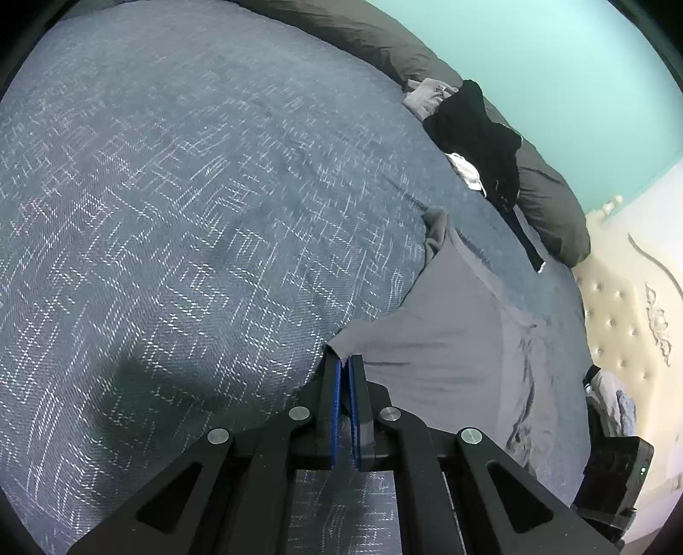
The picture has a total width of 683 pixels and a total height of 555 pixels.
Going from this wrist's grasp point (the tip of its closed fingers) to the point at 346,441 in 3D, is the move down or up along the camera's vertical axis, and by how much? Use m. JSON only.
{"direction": "down", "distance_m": 0.041}

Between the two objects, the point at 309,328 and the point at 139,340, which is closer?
the point at 139,340

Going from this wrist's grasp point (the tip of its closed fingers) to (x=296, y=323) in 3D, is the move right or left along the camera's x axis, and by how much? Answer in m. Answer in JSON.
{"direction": "left", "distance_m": 0.021}

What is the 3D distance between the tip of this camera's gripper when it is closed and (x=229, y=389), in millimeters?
57

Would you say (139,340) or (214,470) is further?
(139,340)

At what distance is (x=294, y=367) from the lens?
0.116 m

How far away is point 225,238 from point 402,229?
0.481ft

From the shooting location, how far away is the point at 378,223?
0.195 m

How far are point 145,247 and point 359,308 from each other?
0.117m

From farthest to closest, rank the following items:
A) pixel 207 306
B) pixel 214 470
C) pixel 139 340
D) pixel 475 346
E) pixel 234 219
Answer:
pixel 475 346 > pixel 234 219 > pixel 207 306 > pixel 139 340 > pixel 214 470

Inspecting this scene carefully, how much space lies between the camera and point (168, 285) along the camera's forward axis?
0.094 m

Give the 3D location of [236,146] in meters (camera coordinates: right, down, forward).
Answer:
(-0.069, -0.094, 0.143)

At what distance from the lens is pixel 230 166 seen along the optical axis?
0.134 m

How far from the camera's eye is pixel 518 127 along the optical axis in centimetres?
76.0

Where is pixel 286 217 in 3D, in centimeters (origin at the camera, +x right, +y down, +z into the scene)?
(-3.2, -4.2, 14.4)

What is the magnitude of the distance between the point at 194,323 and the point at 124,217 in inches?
2.44

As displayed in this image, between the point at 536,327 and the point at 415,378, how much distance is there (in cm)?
32.8

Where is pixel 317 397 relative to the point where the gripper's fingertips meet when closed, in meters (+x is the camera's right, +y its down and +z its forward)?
(-0.009, 0.004, -0.039)

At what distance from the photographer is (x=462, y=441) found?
0.061 meters

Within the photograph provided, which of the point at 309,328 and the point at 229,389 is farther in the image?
the point at 309,328

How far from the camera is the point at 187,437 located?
0.079 m

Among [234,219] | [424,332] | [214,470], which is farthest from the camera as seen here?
[424,332]

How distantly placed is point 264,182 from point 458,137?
1.768 ft

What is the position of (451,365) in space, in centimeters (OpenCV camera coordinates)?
(7.9, 5.3, 17.4)

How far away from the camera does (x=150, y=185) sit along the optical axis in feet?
0.326

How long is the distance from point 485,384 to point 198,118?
12.00 inches

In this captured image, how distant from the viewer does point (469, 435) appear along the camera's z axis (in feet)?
0.207
